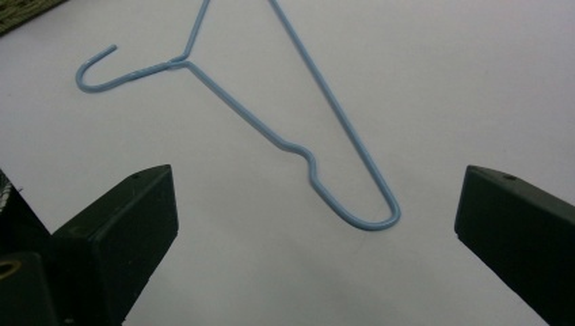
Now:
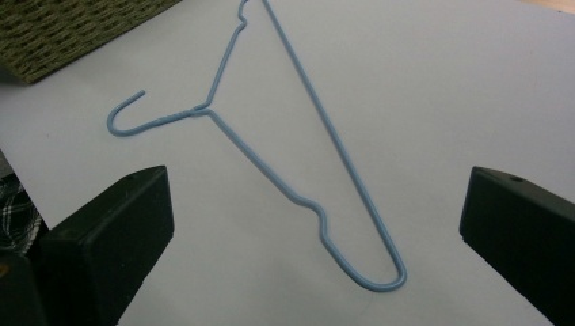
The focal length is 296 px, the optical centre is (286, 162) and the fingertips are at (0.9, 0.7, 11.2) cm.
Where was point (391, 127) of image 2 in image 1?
[381, 72]
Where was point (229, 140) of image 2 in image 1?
[211, 91]
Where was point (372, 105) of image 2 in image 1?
[360, 52]
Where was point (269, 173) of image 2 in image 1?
[253, 121]
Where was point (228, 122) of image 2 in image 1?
[209, 73]
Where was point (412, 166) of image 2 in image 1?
[404, 108]
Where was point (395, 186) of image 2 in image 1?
[386, 128]
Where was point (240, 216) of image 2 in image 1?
[225, 165]
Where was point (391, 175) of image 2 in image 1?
[382, 118]
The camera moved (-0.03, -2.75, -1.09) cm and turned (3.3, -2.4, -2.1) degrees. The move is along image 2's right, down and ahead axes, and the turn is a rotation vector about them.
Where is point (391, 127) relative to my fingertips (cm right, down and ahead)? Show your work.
Match in image 1: (381, 72)
Lens distortion: small
With the camera's turn undone = (381, 72) rotated by (-3.3, 2.4, 2.1) degrees = (396, 93)
Shift in y = 93 − 127 = -34 px
Pixels from centre = 93 − 162 = -69 px
Depth = (focal length × move down − pixels from centre × move ahead) / shift = (296 × (-2.75) − (-69) × (-1.09)) / (-34) = (-814 − 75.21) / (-34) = -889.21 / (-34) = 26.2 cm
Right of the camera = (x − centre x) × depth / focal length = (391 − 286) × 26.2 / 296 = 9.3 cm
Down from the camera = (y − centre y) × depth / focal length = (127 − 162) × 26.2 / 296 = -3.1 cm
Offset = (right, down, depth) − fingertips = (9.3, -3.1, 26.2) − (0.9, 0.7, 11.2) = (8.4, -3.8, 15.0) cm
Between the fingers? no
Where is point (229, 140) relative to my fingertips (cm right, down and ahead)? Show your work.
Match in image 1: (211, 91)
Lens distortion: small
With the camera's turn undone = (211, 91) rotated by (-3.3, 2.4, 2.1) degrees = (227, 107)
Shift in y = 107 − 140 = -33 px
Pixels from centre = 107 − 162 = -55 px
Depth = (focal length × move down − pixels from centre × move ahead) / shift = (296 × (-2.75) − (-55) × (-1.09)) / (-33) = (-814 − 59.95) / (-33) = -873.95 / (-33) = 26.5 cm
Right of the camera = (x − centre x) × depth / focal length = (229 − 286) × 26.5 / 296 = -5.1 cm
Down from the camera = (y − centre y) × depth / focal length = (140 − 162) × 26.5 / 296 = -2.0 cm
Offset = (right, down, depth) − fingertips = (-5.1, -2.0, 26.5) − (0.9, 0.7, 11.2) = (-6.0, -2.7, 15.3) cm
Between the fingers? no
